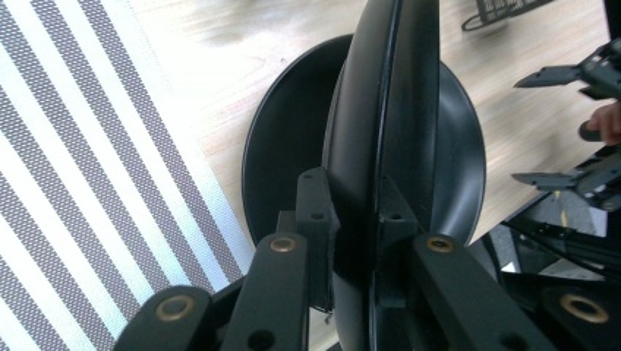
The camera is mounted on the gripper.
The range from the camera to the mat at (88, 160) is 19.7 cm.
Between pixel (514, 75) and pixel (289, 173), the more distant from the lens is pixel (514, 75).
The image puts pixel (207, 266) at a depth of 23.0 cm.
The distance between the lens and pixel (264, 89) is 23.7 cm.
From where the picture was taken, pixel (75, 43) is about 19.1 cm away.
